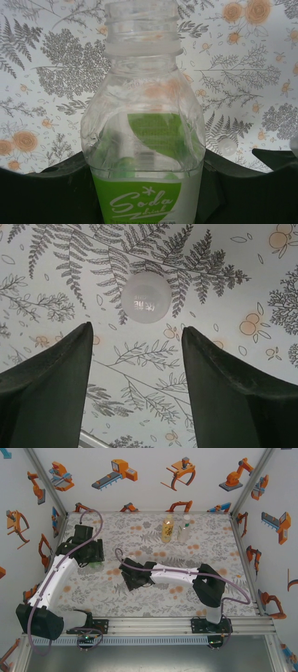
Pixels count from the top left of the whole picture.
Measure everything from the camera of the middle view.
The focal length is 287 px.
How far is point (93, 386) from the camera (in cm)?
23.1
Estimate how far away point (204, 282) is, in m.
0.183
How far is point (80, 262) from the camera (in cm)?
19.1
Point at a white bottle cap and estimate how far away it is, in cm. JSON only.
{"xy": [146, 299], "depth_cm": 19.3}
